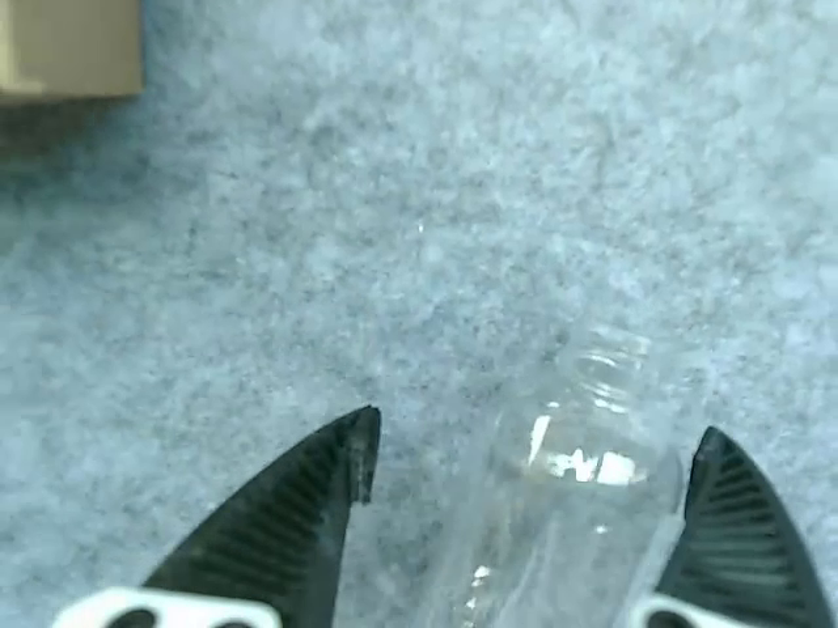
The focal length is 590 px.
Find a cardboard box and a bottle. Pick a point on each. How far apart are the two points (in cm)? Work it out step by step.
Cardboard box: at (66, 49), depth ≈ 8.1 cm
Bottle: at (566, 503), depth ≈ 14.4 cm
Offset in the image plane ≈ 11.7 cm
Depth offset = 14.4 − 8.1 = 6.3 cm
Distance = √(offset in the image plane² + depth offset²) = √(11.7² + 6.3²) = 13.3 cm
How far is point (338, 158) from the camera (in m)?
0.116
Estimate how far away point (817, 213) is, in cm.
12.1
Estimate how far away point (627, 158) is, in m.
0.117
